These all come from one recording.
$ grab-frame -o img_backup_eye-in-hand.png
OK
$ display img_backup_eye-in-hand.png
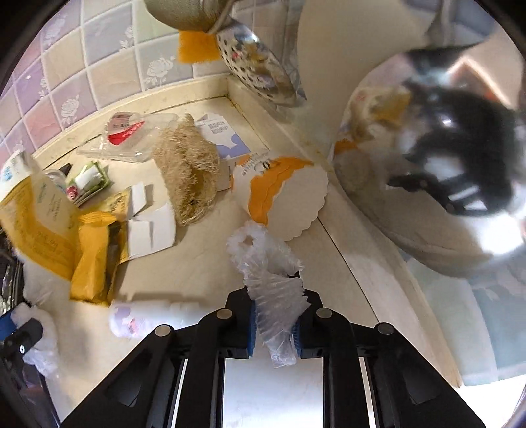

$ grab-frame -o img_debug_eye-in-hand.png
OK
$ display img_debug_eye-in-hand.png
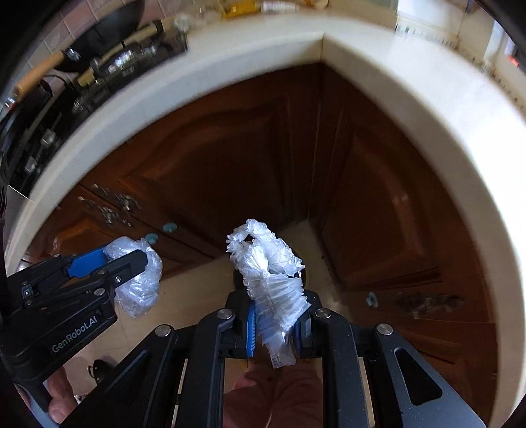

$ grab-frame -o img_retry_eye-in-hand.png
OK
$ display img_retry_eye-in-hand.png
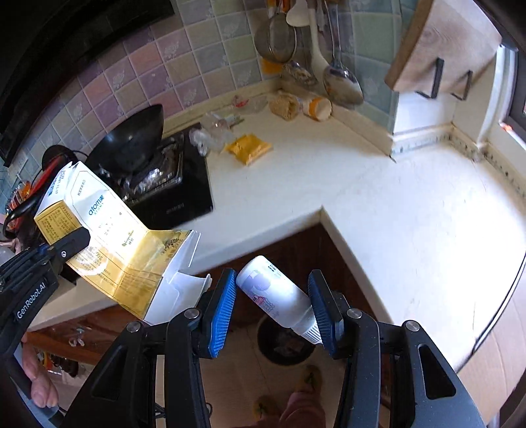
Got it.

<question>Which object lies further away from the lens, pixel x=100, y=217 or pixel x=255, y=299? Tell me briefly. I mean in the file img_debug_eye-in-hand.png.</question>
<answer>Pixel x=100, y=217.</answer>
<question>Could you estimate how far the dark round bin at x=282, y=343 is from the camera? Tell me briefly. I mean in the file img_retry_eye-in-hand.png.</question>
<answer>Roughly 76.0cm from the viewpoint.</answer>
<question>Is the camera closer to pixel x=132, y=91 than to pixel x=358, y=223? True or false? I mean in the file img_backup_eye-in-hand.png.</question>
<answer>false</answer>
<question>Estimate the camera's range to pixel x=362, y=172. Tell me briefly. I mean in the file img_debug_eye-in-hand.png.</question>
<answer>It's about 26.7cm away.</answer>
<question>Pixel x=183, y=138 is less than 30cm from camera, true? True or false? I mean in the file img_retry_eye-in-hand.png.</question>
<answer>false</answer>
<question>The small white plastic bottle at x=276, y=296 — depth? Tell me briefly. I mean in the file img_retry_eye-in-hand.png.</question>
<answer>Depth: 10.6cm.</answer>
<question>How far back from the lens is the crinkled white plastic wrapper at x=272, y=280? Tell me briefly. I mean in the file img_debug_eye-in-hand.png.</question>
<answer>9.0cm, roughly.</answer>
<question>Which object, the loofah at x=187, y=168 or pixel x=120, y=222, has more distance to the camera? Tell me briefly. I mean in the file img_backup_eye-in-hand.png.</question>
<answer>Pixel x=120, y=222 is the more distant one.</answer>
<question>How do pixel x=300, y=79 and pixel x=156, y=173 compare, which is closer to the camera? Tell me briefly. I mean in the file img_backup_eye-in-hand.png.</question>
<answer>The nearer one is pixel x=300, y=79.</answer>
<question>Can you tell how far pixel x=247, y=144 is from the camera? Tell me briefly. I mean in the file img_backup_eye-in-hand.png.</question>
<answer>20.6cm or so.</answer>
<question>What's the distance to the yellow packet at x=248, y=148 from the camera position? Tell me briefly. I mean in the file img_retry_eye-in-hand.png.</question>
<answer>37.8cm, roughly.</answer>
